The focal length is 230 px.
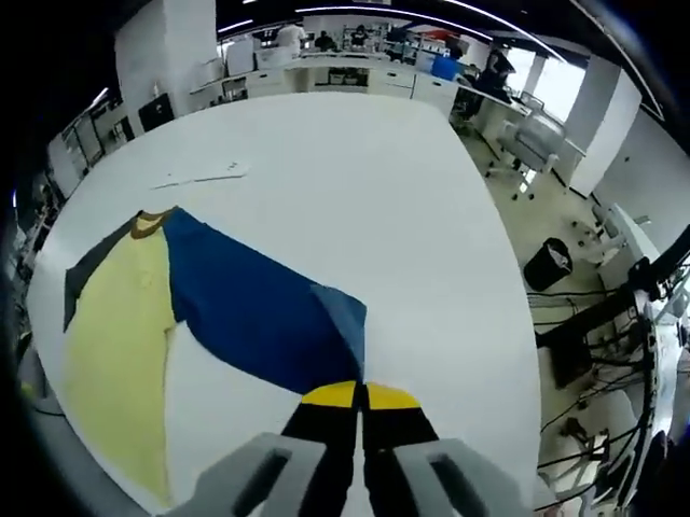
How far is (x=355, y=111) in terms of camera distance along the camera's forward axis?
52.6cm

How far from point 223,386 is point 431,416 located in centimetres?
20.1

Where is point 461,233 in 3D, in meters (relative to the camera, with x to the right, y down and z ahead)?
(0.151, -0.062, 0.294)

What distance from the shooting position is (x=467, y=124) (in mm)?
2400

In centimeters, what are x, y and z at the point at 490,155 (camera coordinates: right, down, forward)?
(152.9, -138.1, 199.0)

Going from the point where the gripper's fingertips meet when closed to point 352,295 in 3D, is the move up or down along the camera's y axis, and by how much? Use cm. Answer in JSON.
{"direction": "up", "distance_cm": 3.6}

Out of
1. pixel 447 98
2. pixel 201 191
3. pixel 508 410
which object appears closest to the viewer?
pixel 508 410

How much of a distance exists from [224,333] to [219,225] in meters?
0.165

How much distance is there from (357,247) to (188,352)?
23.2cm

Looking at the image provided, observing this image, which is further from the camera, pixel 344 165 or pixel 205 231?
pixel 344 165

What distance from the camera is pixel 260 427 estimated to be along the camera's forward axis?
16.1cm

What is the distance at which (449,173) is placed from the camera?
37.4 cm

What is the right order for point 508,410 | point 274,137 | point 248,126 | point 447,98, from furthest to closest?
point 447,98, point 248,126, point 274,137, point 508,410

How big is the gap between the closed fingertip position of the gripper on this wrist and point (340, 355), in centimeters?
7.7

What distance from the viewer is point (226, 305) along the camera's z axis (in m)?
0.214

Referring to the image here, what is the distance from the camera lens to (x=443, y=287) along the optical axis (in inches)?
9.71

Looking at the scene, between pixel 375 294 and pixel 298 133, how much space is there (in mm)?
427

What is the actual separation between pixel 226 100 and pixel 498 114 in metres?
3.101

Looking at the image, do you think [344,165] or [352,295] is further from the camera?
[344,165]

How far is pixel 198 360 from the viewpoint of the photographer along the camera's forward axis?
186 millimetres

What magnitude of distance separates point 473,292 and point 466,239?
83 mm

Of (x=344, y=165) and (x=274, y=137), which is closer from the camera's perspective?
(x=344, y=165)

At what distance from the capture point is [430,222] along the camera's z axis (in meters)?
0.299

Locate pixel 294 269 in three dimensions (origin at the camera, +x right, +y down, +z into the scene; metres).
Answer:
(-0.068, -0.008, 0.248)

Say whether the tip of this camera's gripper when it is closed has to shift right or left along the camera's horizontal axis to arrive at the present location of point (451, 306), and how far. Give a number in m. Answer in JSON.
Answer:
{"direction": "right", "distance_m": 0.094}

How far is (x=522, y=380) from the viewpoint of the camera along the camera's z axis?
7.44 inches

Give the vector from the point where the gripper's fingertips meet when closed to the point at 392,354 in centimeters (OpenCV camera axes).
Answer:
(2.4, 1.9, 7.8)
